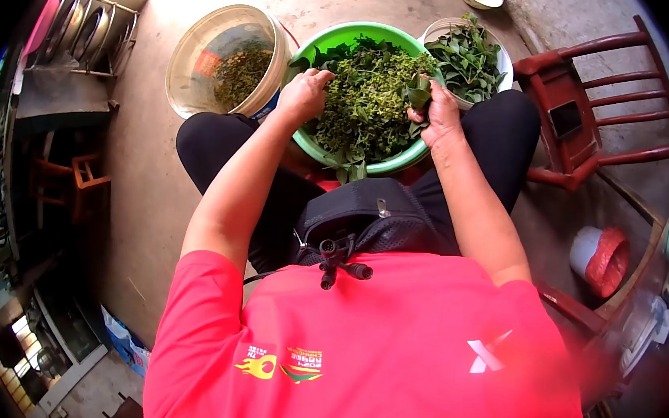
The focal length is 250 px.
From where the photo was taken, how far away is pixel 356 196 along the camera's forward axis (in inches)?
12.68

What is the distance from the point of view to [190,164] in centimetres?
36.2

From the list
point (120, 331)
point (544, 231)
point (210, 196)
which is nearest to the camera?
point (210, 196)

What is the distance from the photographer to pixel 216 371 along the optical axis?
13.9cm

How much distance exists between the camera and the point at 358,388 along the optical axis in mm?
137

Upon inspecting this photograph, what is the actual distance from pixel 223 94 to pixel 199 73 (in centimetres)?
11.3

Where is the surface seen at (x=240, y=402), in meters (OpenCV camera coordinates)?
(-0.066, 0.131, 0.119)

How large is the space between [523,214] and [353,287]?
932 mm

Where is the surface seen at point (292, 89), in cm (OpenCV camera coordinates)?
(-7.3, -21.0, 38.7)

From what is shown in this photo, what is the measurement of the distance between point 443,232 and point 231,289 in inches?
11.68

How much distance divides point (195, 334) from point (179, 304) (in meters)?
0.04

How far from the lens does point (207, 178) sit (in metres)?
0.36

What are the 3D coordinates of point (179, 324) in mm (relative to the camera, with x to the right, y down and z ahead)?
(-136, 97, 164)

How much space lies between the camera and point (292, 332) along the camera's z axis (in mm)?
172

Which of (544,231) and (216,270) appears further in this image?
(544,231)

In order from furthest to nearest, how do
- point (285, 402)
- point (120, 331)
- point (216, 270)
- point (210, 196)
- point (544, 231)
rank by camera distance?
1. point (120, 331)
2. point (544, 231)
3. point (210, 196)
4. point (216, 270)
5. point (285, 402)

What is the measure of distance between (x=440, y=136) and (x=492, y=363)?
30.1 centimetres

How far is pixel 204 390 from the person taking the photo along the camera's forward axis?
120 millimetres

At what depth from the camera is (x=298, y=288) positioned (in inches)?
8.59

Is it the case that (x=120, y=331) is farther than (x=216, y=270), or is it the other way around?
(x=120, y=331)

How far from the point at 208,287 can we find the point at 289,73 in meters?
0.45

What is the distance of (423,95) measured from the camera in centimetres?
31.3
